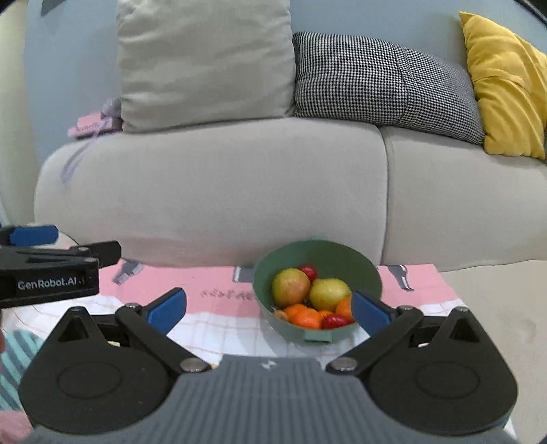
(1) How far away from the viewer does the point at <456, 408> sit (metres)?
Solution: About 0.033 m.
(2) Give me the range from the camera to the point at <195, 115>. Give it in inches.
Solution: About 18.9 in.
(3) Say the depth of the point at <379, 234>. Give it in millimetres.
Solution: About 485 mm.
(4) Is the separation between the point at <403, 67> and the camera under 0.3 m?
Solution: Nope.
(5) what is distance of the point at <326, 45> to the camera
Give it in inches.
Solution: About 17.1 in.
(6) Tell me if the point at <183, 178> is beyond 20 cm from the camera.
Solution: Yep.
